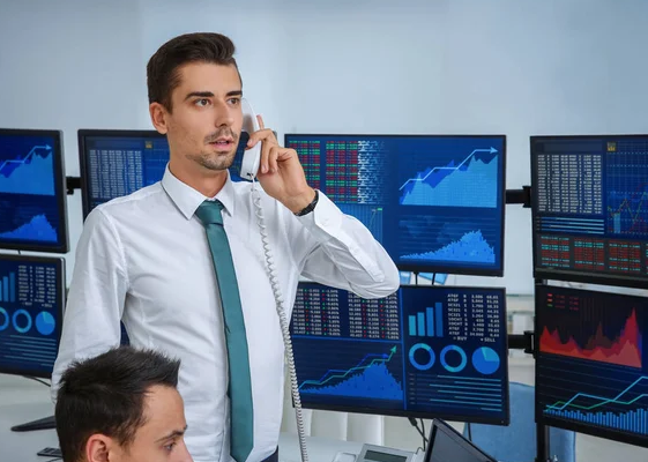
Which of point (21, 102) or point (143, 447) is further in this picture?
point (21, 102)

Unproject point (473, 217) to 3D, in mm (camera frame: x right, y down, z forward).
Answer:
(352, -31, 2013)

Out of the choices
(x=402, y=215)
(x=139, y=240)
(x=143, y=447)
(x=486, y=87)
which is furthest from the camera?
(x=486, y=87)

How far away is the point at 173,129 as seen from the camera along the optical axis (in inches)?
68.0

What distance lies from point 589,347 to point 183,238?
0.95m

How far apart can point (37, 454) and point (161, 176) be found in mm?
826

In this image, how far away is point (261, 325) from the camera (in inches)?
70.8

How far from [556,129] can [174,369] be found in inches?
126

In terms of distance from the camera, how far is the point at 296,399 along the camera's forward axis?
196cm

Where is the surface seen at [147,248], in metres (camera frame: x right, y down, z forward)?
(-0.36, 0.04, 1.73)

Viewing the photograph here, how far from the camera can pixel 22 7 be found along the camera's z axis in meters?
4.69

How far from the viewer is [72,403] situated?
4.49ft

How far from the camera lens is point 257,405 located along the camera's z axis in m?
1.78

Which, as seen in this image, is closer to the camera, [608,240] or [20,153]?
[608,240]

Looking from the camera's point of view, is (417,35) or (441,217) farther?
(417,35)

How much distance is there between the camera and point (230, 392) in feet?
5.66

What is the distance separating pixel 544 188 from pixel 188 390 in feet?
2.99

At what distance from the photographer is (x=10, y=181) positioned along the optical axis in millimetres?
2373

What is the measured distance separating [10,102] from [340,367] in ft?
11.0

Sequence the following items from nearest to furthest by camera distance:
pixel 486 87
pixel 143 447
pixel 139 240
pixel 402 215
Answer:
1. pixel 143 447
2. pixel 139 240
3. pixel 402 215
4. pixel 486 87

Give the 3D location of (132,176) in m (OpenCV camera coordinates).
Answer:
(-0.51, -0.15, 2.26)

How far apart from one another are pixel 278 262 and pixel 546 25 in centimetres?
281

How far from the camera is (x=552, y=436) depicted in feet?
8.00
